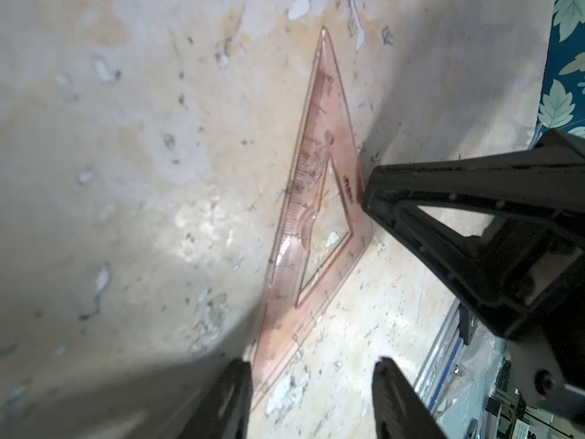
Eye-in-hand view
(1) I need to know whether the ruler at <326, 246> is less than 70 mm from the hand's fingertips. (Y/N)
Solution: Y.
